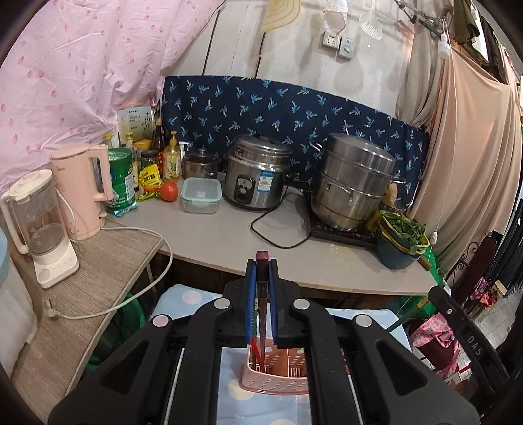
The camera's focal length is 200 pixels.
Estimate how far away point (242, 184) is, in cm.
71.9
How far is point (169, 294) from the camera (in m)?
0.435
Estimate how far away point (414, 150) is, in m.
0.795
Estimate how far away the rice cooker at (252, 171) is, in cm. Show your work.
Real size: about 22.4 cm
Endpoints: (227, 168), (285, 176)
Size in the image = sqrt((285 - 227)^2 + (176 - 168)^2) = 59 px
Depth = focal length * real size / size in the image = 200 * 22.4 / 59 = 75.9 cm
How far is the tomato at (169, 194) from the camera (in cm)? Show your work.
Real size: about 8.1 cm
Endpoints: (169, 180), (169, 202)
Size in the image = 202 - 180 = 22 px
Depth = focal length * real size / size in the image = 200 * 8.1 / 22 = 73.6 cm
